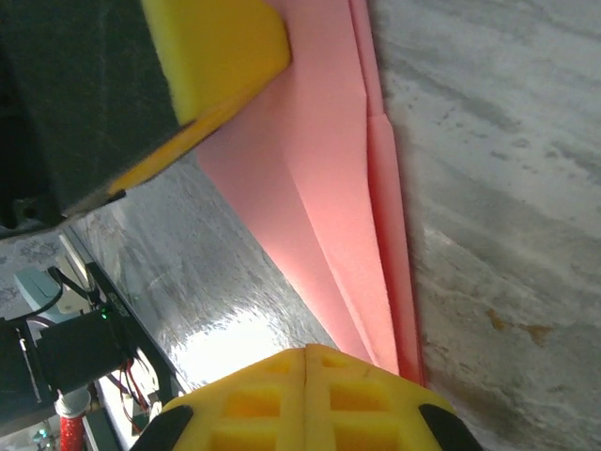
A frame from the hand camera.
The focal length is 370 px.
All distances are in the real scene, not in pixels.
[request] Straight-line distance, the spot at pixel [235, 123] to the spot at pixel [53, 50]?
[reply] About 6.1 centimeters.
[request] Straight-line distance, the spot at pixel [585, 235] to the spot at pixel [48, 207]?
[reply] About 11.3 centimeters.
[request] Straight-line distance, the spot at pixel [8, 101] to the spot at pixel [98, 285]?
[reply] About 34.5 centimeters.
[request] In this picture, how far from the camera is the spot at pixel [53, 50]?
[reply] About 7.5 centimeters from the camera.
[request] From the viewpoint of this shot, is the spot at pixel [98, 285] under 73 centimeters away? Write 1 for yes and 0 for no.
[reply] 1
